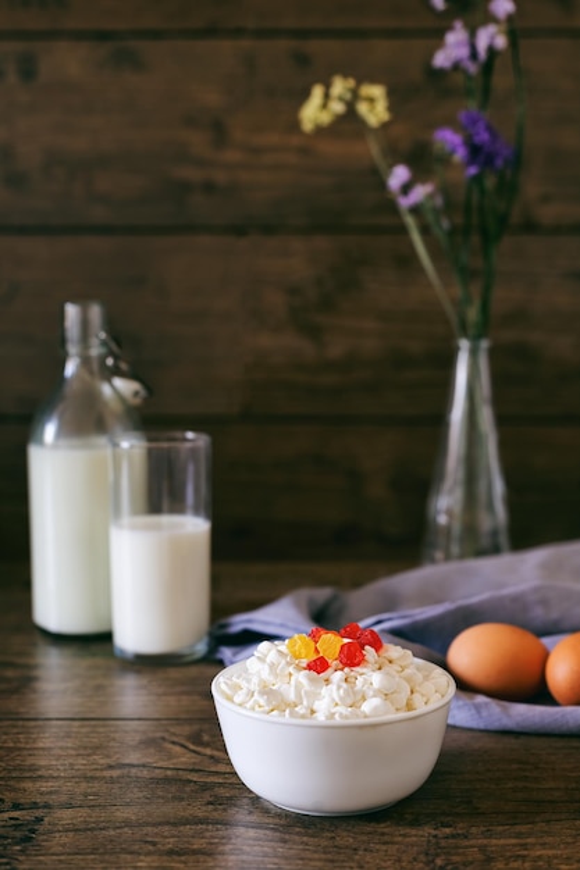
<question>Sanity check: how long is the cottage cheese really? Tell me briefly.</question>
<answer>About 119 millimetres.</answer>
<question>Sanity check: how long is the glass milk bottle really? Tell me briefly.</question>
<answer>About 223 millimetres.</answer>
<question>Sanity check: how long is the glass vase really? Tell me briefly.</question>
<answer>About 159 millimetres.</answer>
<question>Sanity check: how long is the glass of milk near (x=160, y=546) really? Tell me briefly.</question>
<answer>About 150 millimetres.</answer>
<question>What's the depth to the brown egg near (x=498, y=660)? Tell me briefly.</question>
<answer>Somewhere near 1038 millimetres.</answer>
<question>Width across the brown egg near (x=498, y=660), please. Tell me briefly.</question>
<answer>I'd estimate 44 millimetres.</answer>
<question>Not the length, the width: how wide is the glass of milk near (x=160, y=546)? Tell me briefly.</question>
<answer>Close to 63 millimetres.</answer>
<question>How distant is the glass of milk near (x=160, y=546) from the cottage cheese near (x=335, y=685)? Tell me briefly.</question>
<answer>About 264 millimetres apart.</answer>
